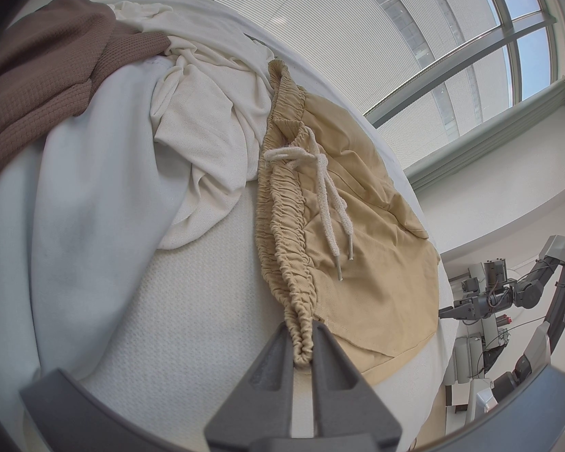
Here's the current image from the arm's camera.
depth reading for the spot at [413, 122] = 110.2 cm.
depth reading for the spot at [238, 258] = 10.2 cm.
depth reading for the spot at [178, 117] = 8.1 cm.
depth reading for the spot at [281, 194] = 12.0 cm.
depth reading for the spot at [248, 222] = 11.6 cm.
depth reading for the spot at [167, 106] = 7.7 cm.
